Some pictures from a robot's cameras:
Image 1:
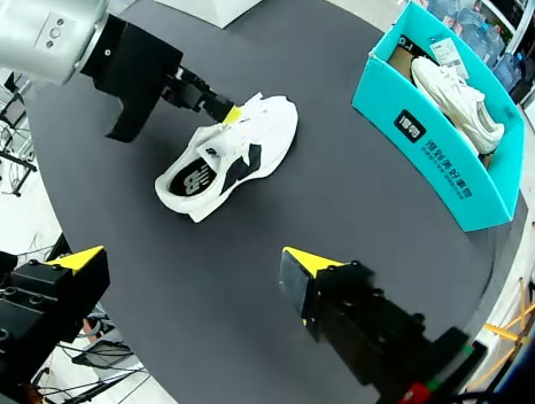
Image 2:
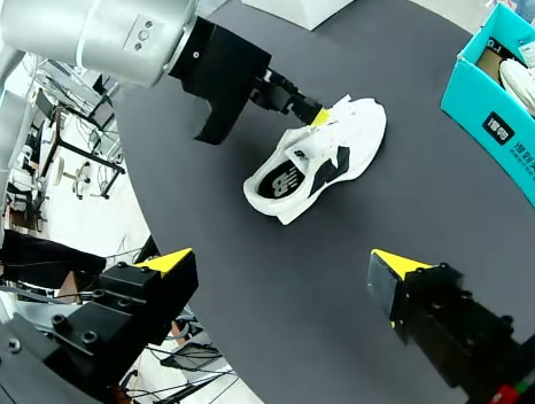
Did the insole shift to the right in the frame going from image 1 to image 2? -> Yes
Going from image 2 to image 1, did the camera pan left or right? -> Right
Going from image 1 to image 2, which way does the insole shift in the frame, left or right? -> Right
